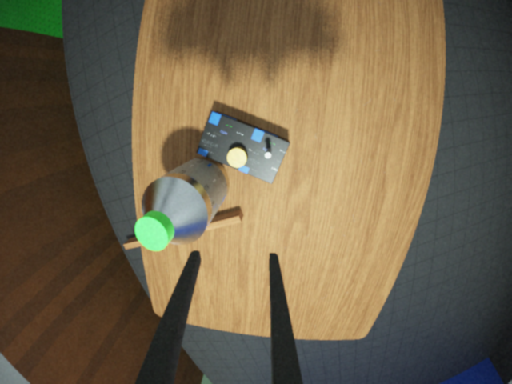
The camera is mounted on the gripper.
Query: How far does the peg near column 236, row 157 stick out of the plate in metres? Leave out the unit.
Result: 0.013
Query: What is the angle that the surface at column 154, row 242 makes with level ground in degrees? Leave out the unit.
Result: 0
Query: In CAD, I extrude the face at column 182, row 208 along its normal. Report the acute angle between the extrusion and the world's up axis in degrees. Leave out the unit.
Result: 53
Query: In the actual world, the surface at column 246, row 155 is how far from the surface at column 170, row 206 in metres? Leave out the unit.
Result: 0.102
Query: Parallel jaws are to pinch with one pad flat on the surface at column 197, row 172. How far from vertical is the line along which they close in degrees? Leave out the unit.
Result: 90
